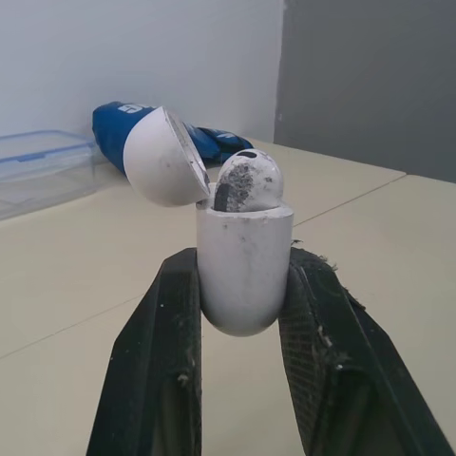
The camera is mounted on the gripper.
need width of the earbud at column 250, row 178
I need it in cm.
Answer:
~1.3 cm
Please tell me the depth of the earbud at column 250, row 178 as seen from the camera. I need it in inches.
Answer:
~2.9 in
